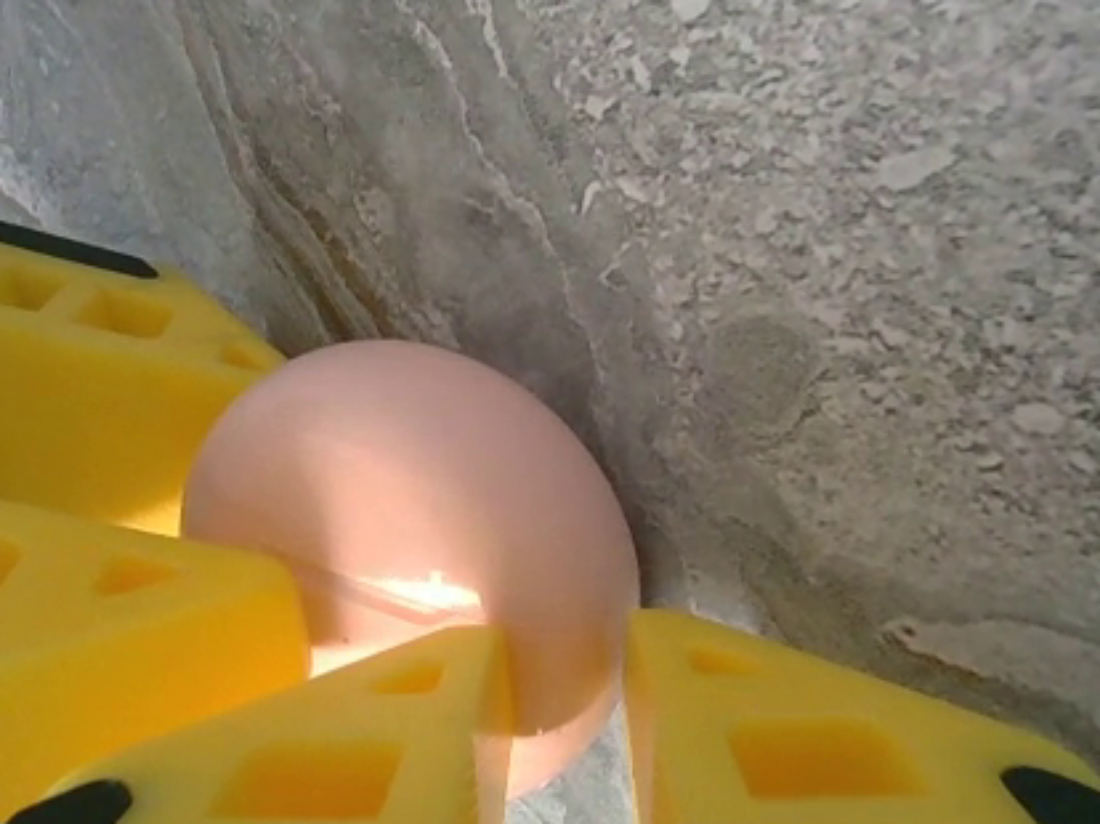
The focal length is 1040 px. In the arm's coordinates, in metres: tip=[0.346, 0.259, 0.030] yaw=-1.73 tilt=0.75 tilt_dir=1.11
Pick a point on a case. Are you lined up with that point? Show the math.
Case: at (402, 493)
Spot straight below the gripper: (562, 662)
Offset right in the image ≈ -0.013 m
Offset up in the image ≈ 0.015 m
Image right, in the arm's axes = (cos(yaw), sin(yaw)) = (cos(-1.73), sin(-1.73)) = (-0.159, -0.987)
Image up, in the arm's axes = (-sin(yaw), cos(yaw)) = (0.987, -0.159)
Move = offset right × image right + offset up × image up = -0.013 × (-0.159, -0.987) + 0.015 × (0.987, -0.159) = (0.017, 0.010) m
Target = tip + move = (0.346, 0.259) + (0.017, 0.010) = (0.363, 0.269) m
Length of the move = √(0.017² + 0.010²) = 0.01972 m
Lined up (within 0.02 m)? 0.01972 < 0.02, so yes
